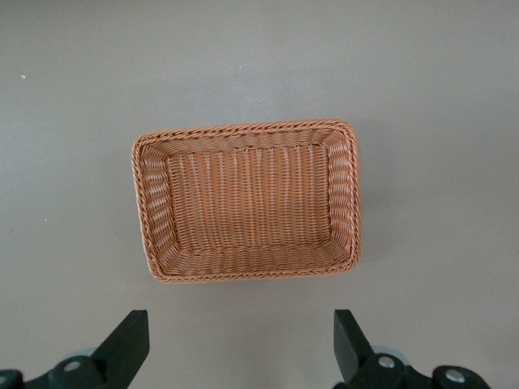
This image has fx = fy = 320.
Operator: How big is the gap between the gripper tips and the brown basket at (243, 128), in centimetres?
Robot: roughly 34.9 cm
